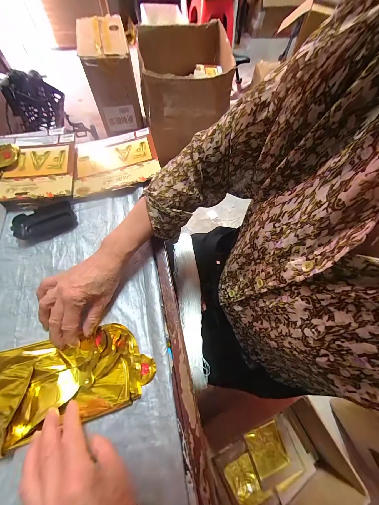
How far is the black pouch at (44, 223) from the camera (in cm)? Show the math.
Endpoints: (12, 234), (74, 212)
Physical size: about 13.0 cm
Size in pixels = sqrt((74 - 12)^2 + (234 - 212)^2) = 66 px
Focal length: about 200 px
Distance from the camera = focal length * physical size / size in pixels = 200 * 13.0 / 66 = 39.4 cm
